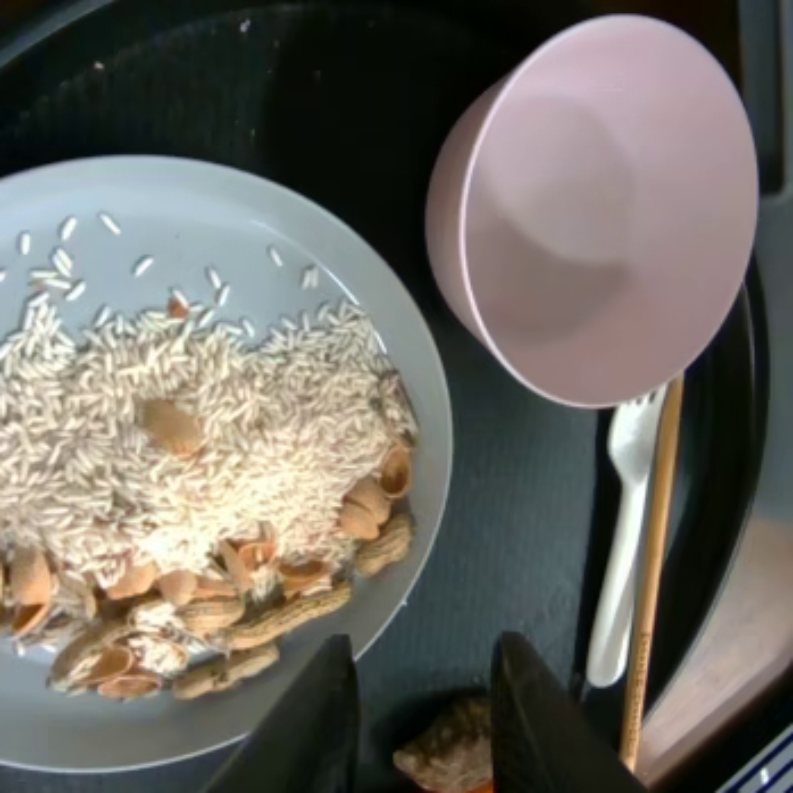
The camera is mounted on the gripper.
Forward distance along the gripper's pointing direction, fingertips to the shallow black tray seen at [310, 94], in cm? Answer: I'd say 17.6 cm.
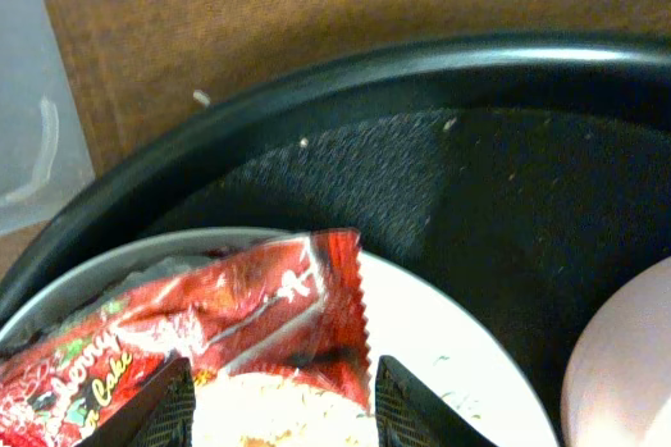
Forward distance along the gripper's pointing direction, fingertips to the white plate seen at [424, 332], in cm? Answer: I'd say 3.1 cm.
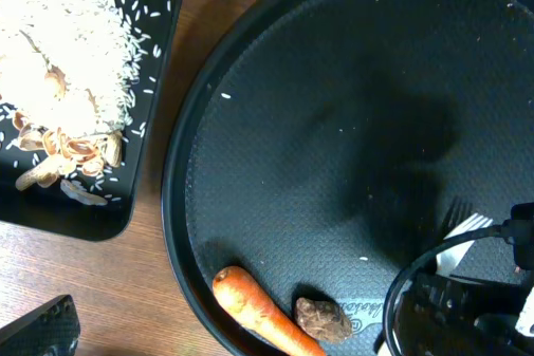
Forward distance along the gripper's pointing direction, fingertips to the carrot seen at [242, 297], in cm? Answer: I'd say 12.6 cm.
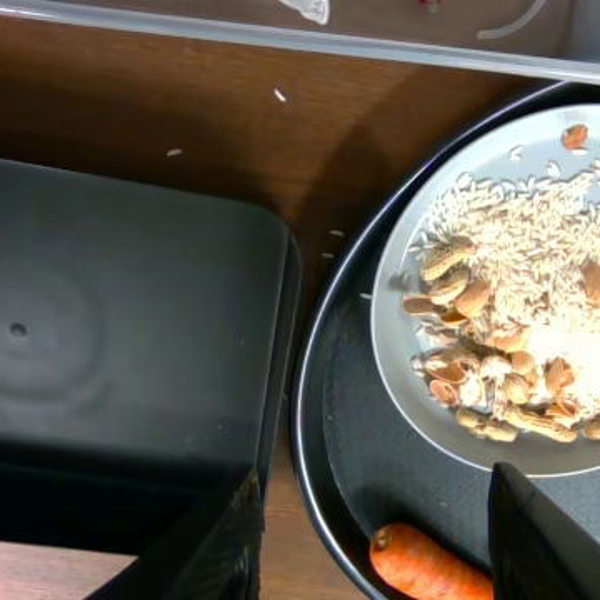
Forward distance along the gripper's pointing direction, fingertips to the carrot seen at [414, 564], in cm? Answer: I'd say 13.2 cm.
